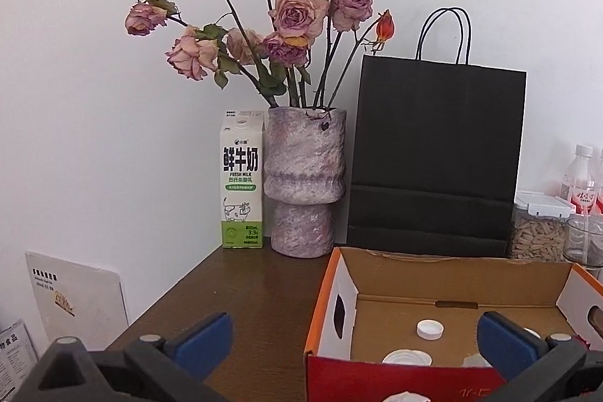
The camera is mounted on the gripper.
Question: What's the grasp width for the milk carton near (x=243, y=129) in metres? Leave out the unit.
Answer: 0.070

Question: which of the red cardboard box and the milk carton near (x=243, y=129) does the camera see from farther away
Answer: milk carton

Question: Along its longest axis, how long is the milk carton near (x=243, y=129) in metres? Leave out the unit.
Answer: 0.230

